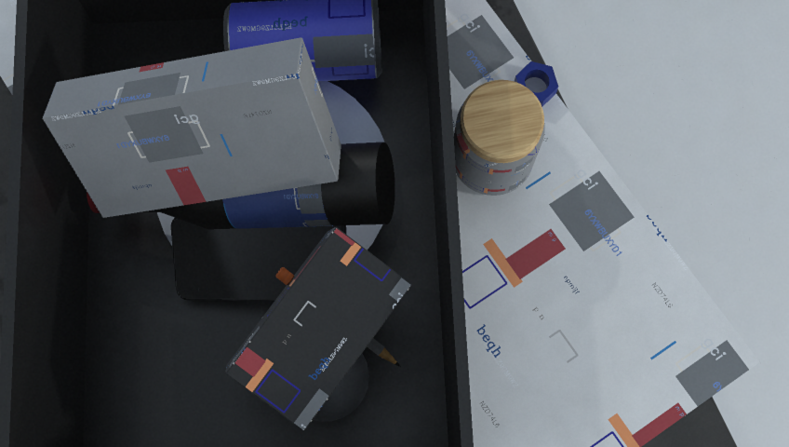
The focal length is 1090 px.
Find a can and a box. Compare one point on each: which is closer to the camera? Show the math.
Can: pixel (322, 29), depth ≈ 85.4 cm
Box: pixel (196, 128), depth ≈ 72.6 cm
Depths: 72.6 < 85.4
Answer: box
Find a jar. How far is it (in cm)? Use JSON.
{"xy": [498, 137], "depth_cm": 81.8}
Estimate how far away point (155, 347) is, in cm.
87.3
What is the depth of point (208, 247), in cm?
85.5
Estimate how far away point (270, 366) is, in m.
0.719
